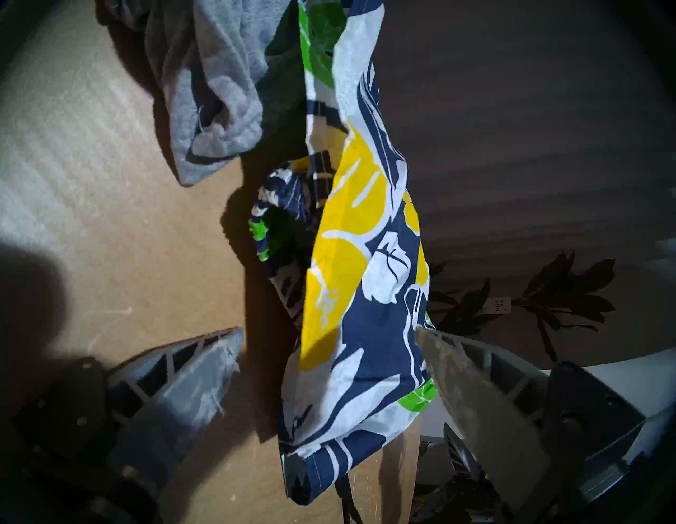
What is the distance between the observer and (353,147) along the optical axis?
10.5 cm

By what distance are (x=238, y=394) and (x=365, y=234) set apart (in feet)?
0.324

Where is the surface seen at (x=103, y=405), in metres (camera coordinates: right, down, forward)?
(-0.050, 0.032, 0.044)

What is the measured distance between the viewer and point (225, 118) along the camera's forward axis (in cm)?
8.7

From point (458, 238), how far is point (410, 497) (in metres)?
1.041

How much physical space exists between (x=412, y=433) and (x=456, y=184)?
86.6cm

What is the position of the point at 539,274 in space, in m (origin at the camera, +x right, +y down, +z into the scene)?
(0.949, 0.062, 1.072)

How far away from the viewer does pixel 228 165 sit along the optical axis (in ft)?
0.402

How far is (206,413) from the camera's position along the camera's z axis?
0.077 m

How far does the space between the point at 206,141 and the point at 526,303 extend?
4.499 ft

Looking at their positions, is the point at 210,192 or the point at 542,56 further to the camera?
the point at 542,56

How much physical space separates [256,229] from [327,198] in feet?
0.109

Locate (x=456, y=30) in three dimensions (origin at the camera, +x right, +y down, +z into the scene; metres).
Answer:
(0.339, -0.630, 0.577)

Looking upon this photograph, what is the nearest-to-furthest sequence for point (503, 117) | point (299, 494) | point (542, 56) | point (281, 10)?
point (281, 10), point (299, 494), point (542, 56), point (503, 117)

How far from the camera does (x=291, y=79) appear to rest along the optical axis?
130mm

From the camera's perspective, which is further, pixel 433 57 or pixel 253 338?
pixel 433 57

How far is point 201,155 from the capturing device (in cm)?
9.6

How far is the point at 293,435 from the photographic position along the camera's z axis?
0.108 m

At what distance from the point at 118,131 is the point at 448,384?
0.144 meters

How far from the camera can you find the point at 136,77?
79 mm

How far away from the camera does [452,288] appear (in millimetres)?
1466

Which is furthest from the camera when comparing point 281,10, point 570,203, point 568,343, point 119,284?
point 568,343

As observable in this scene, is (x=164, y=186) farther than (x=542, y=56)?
No
